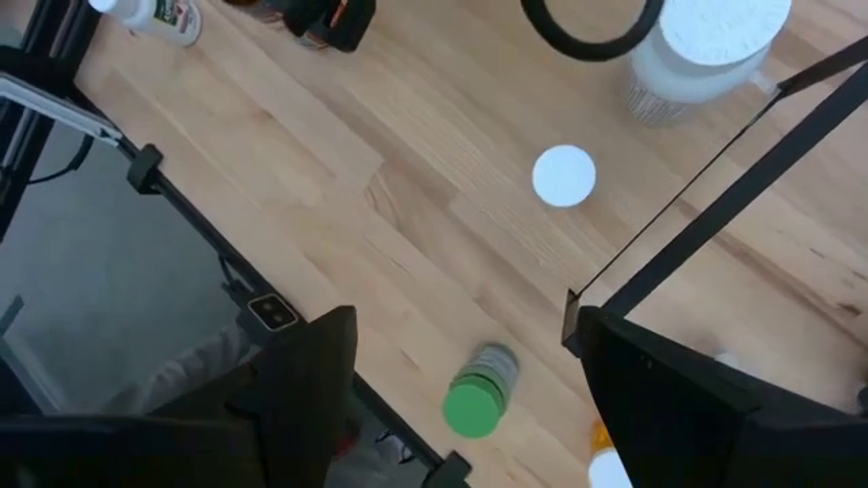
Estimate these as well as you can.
<question>If this image were mirrored left-to-right, would the white bottle at 167,19 then be to the right or left of the large white cap at 564,171?</question>
<answer>right</answer>
<question>Sliding a ruler held flat across the picture from its bottom edge upward, which of the white bottle at 167,19 or the large white cap at 564,171 does the ruler reach first?</question>
<answer>the large white cap</answer>
<question>If a grayscale depth render shows close things white and distant things black, which would be whiter, the large white cap at 564,171 or the white bottle at 167,19?</question>
<answer>the large white cap</answer>
<question>If a cloth were dragged sideways across the view toward the right, which would be the final one it met, the white bottle at 167,19 or the green cap at 475,407?</question>
<answer>the green cap</answer>
